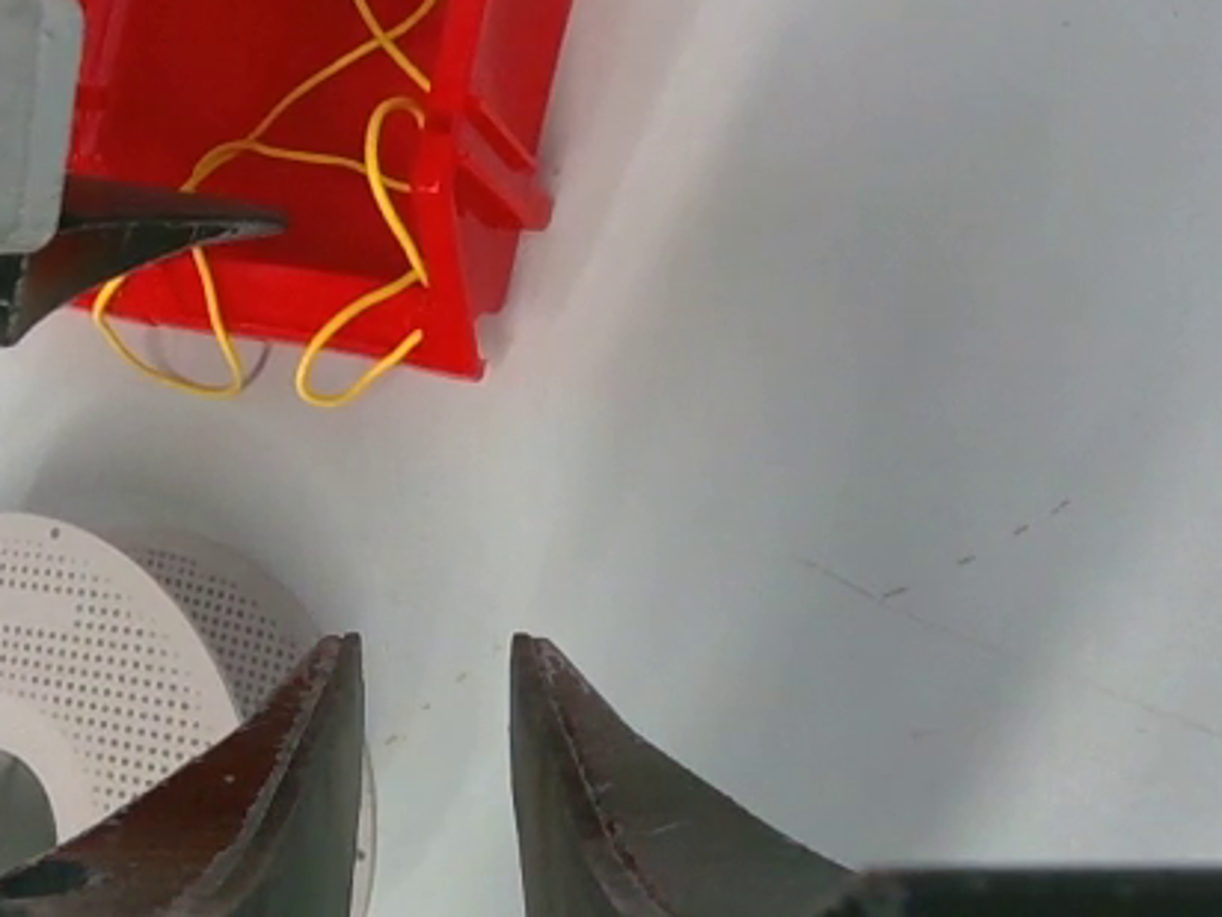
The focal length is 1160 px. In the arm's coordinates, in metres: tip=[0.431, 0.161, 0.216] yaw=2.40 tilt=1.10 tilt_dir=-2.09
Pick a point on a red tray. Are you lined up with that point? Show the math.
Red tray: pixel (215, 13)
Where the gripper would land if it went straight down: (727, 686)
Offset right in the image ≈ -0.150 m
Offset up in the image ≈ 0.223 m
Image right, in the arm's axes = (cos(yaw), sin(yaw)) = (cos(2.40), sin(2.40)) = (-0.737, 0.675)
Image up, in the arm's axes = (-sin(yaw), cos(yaw)) = (-0.675, -0.737)
Move = offset right × image right + offset up × image up = -0.150 × (-0.737, 0.675) + 0.223 × (-0.675, -0.737) = (-0.040, -0.266) m
Target = tip + move = (0.431, 0.161) + (-0.040, -0.266) = (0.391, -0.105) m
Length of the move = √((-0.040)² + (-0.266)²) = 0.269 m
Lined up (within 0.02 m)? 0.269 ≥ 0.02, so no
